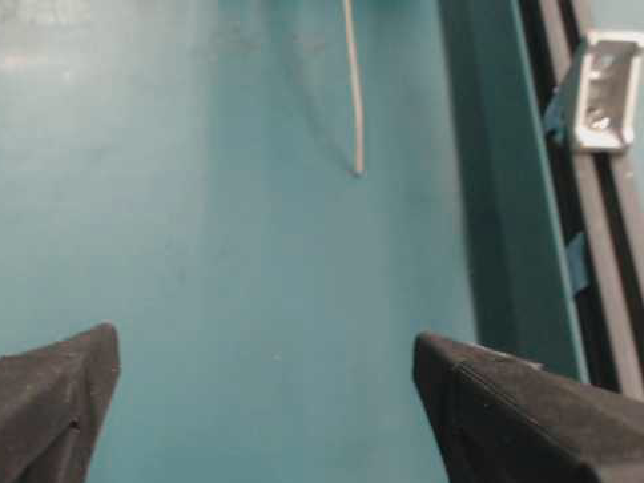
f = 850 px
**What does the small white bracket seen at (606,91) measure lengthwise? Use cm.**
Looks like 3.8cm.

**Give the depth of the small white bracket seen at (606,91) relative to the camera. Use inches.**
11.3in.

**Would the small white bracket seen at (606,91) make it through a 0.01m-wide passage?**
no

